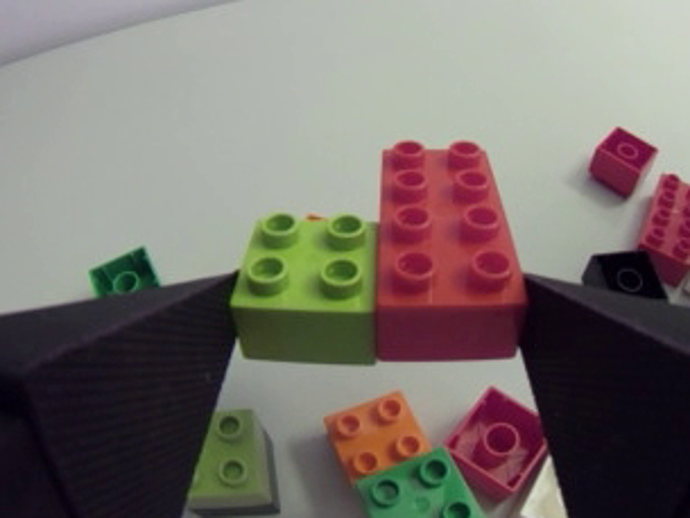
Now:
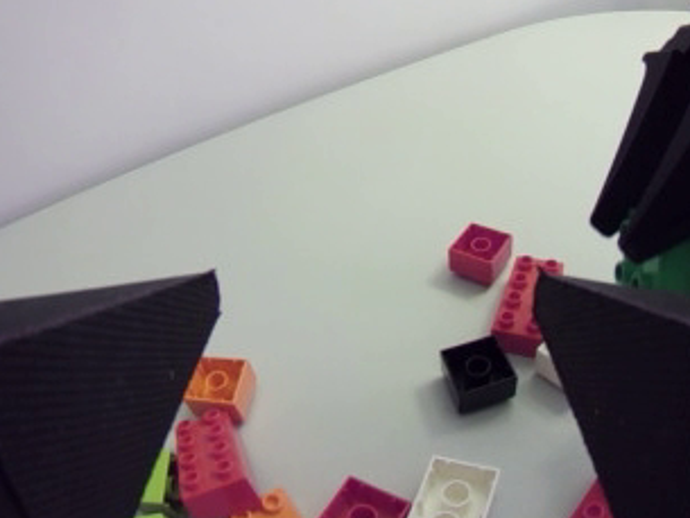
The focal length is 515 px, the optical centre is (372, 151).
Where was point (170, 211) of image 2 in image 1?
[266, 54]
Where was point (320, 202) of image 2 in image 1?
[442, 72]
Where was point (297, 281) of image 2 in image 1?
hidden
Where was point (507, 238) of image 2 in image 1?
[654, 151]
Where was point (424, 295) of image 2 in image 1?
[560, 194]
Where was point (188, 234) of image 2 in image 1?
[288, 80]
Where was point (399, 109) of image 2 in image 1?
[523, 0]
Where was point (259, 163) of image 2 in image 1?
[370, 22]
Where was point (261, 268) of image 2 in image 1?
[375, 129]
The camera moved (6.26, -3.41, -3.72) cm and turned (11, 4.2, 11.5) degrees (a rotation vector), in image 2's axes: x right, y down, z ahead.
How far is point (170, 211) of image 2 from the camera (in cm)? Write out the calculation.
Match in image 1: (266, 54)
Lens distortion: too large to triangulate
Depth by eye ≈ 44.5 cm
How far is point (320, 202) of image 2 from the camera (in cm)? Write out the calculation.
Match in image 1: (442, 72)
Lens distortion: small
Corrected for the turn = (442, 72) rotated by (-11, -4.2, -11.5) degrees = (396, 163)
Parallax in x = 396 - 320 = 76 px
Pixels from centre = 396 - 372 = 24 px
Depth = (focal length * move right - pixels from centre * move ahead) / parallax = (515 * 6.26 - 24 * (-3.72)) / 76 = (3223.9 - (-89.28)) / 76 = 3313.18 / 76 = 43.6 cm
